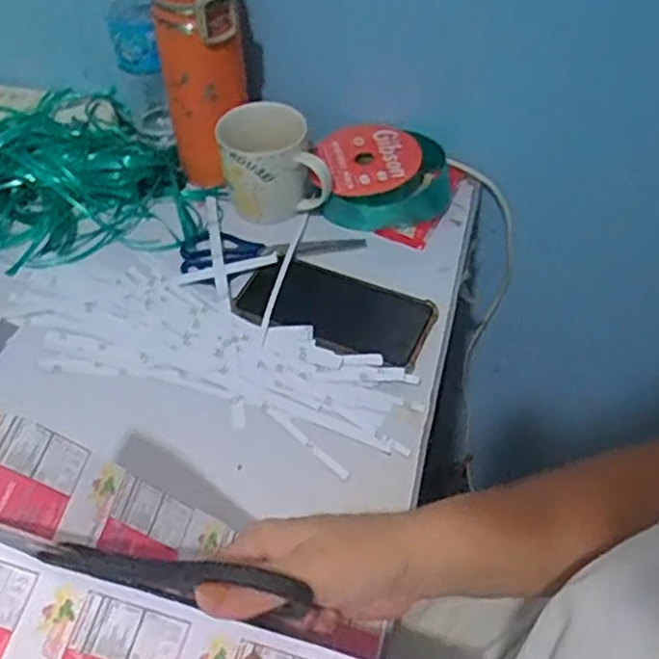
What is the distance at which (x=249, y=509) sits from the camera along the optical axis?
51.1cm

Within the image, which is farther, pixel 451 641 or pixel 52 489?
pixel 451 641

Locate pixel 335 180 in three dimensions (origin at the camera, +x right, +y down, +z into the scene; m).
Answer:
(0.006, -0.142, 0.669)

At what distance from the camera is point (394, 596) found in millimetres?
357

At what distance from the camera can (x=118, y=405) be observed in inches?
22.20

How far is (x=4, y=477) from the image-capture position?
0.337 metres

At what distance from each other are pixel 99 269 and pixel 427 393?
1.070ft

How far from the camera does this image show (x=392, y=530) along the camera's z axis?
1.146ft

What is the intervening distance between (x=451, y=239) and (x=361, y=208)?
0.303 feet

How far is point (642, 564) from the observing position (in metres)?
0.300

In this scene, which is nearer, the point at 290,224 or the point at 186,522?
the point at 186,522

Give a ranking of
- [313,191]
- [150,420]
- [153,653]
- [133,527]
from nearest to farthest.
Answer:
1. [153,653]
2. [133,527]
3. [150,420]
4. [313,191]

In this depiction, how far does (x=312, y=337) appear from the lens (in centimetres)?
59.0

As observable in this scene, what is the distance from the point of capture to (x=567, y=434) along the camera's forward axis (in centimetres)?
104.4

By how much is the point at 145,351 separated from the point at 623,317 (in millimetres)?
562

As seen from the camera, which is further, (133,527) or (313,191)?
(313,191)

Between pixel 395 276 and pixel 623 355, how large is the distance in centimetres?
40.8

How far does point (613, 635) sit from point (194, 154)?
586mm

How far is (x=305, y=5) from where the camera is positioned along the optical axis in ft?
2.021

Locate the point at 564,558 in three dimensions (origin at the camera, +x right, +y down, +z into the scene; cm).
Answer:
(12.8, 12.4, 38.1)

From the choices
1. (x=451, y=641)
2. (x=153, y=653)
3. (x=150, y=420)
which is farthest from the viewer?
(x=150, y=420)

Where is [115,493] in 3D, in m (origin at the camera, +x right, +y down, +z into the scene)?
(-0.115, 0.088, 0.375)

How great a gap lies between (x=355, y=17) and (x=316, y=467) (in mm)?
377
